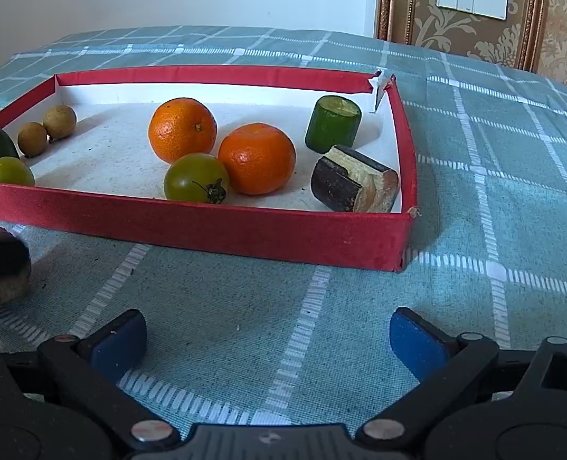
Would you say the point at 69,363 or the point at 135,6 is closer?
the point at 69,363

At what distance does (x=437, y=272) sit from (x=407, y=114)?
0.644 feet

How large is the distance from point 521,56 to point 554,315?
855 millimetres

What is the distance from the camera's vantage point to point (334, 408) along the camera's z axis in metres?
0.131

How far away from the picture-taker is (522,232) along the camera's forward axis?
0.688 ft

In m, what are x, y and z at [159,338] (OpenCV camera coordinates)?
(-0.051, 0.045, 0.153)

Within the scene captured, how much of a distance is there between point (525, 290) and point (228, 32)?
57.4 cm

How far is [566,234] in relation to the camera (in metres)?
0.208

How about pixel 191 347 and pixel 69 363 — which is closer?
pixel 69 363

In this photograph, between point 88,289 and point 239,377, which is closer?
point 239,377

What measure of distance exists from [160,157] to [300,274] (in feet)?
0.404

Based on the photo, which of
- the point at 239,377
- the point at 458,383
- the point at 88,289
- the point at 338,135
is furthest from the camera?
the point at 338,135

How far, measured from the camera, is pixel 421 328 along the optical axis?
0.114m

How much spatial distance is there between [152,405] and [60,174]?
188mm

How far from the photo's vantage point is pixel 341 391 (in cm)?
13.7

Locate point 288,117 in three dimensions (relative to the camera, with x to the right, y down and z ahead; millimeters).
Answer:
(4, -89, 305)

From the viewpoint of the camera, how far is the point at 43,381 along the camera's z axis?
75 millimetres

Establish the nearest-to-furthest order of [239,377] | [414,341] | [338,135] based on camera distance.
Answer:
[414,341] → [239,377] → [338,135]

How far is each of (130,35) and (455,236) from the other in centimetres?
64.8

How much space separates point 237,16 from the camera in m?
0.799

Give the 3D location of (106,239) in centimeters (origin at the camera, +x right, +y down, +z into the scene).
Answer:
(-9.4, 0.5, 19.6)

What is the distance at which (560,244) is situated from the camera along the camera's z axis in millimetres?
201

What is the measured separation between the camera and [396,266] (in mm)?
180
